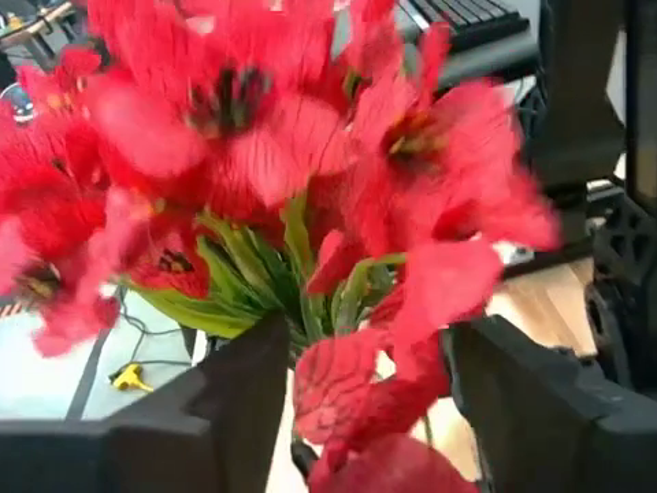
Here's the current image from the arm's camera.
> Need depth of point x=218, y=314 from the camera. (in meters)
0.124
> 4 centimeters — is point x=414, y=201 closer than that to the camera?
no
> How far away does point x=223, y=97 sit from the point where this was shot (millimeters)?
92
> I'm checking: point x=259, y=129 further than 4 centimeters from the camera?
yes
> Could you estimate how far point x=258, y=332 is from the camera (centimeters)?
9.0
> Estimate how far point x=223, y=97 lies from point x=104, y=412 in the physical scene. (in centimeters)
180.4
